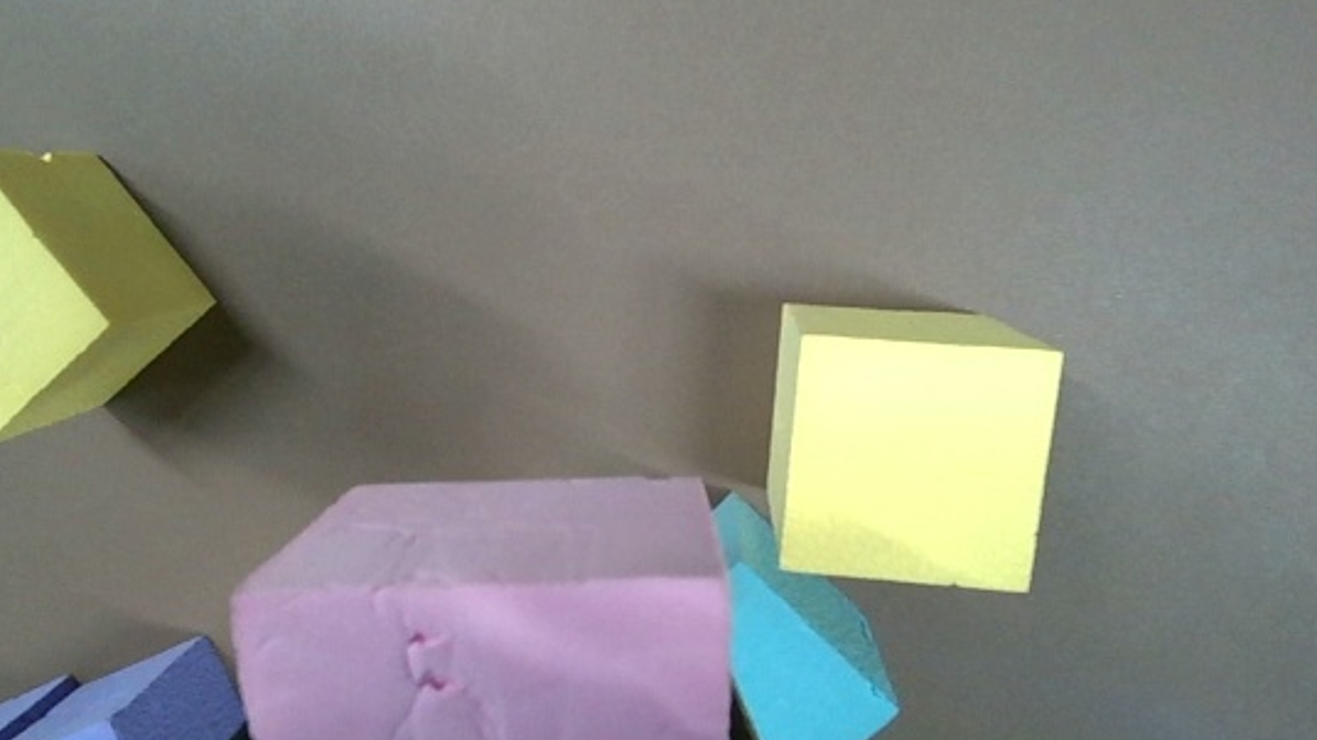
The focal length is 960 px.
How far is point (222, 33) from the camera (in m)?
0.30
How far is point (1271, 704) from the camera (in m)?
0.29
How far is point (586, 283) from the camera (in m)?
0.30
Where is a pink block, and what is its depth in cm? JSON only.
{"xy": [482, 667], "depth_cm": 11.5}
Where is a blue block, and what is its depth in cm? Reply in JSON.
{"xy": [812, 674], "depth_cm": 24.7}
